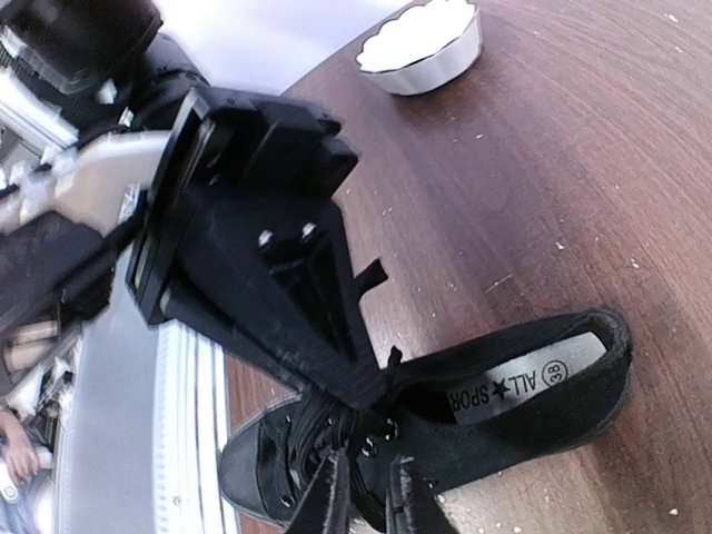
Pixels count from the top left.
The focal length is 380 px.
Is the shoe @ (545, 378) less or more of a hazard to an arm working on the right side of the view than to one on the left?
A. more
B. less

A

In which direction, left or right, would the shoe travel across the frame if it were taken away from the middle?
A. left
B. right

B

